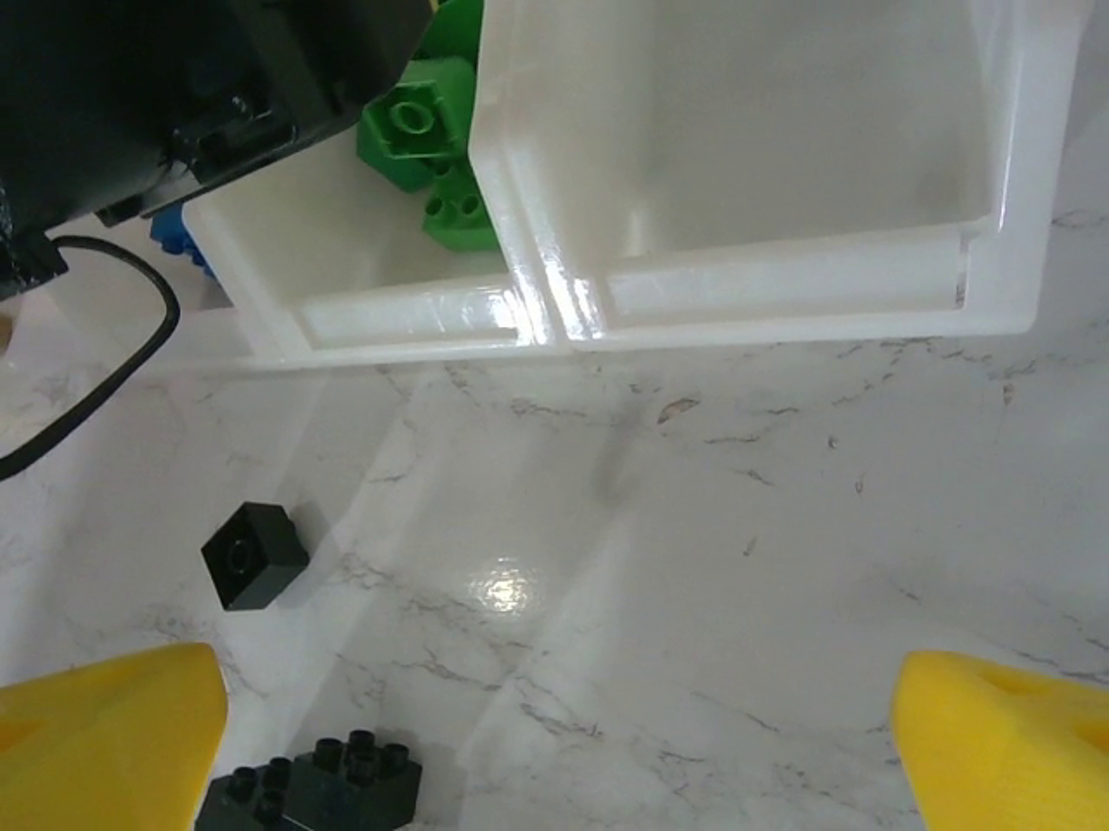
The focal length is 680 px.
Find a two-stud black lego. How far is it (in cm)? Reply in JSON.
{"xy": [255, 554], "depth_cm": 26.6}
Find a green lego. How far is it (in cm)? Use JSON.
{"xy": [421, 122], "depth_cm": 23.4}
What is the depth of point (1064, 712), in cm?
7.2
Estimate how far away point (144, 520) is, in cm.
33.9
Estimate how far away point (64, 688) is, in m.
0.076
